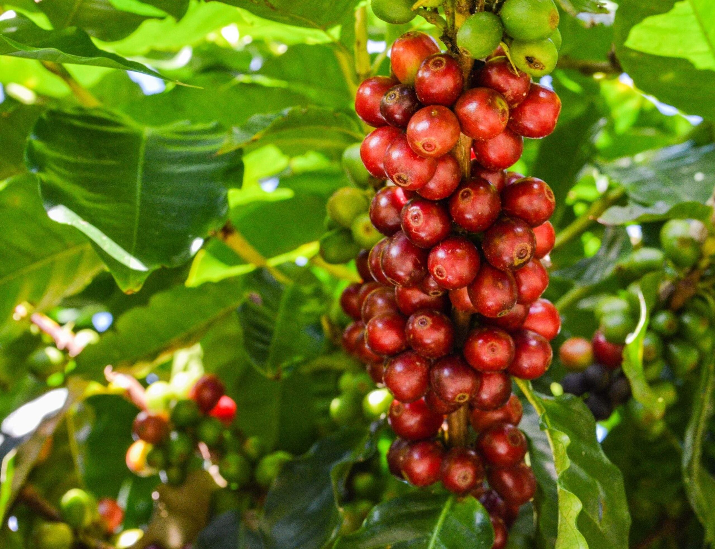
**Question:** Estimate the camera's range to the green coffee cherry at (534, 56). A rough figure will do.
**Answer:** approx. 27 cm

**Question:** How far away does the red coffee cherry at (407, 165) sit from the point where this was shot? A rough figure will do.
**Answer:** approx. 28 cm

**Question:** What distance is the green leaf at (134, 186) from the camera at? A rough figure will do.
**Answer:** approx. 36 cm

